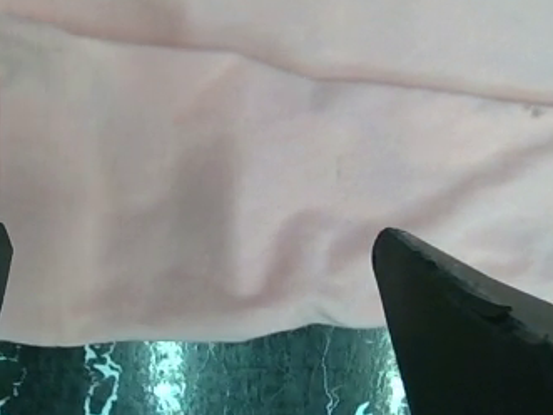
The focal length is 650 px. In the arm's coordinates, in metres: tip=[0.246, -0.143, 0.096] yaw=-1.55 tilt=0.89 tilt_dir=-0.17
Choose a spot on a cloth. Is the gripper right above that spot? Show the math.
Cloth: pixel (306, 4)
Going straight down, the gripper lands at: (133, 215)
Error right in the image ~ 0.068 m
Error up in the image ~ 0.084 m
Image right, in the arm's axes = (cos(yaw), sin(yaw)) = (cos(-1.55), sin(-1.55)) = (0.021, -1.000)
Image up, in the arm's axes = (-sin(yaw), cos(yaw)) = (1.000, 0.021)
Move = error right * image right + error up * image up = 0.068 * (0.021, -1.000) + 0.084 * (1.000, 0.021) = (0.085, -0.066) m
Goal = tip + move = (0.246, -0.143) + (0.085, -0.066) = (0.331, -0.209) m
Distance to move = sqrt(0.085**2 + (-0.066)**2) = 0.108 m
Lined up (within 0.02 m)? 0.108 >= 0.02, so no
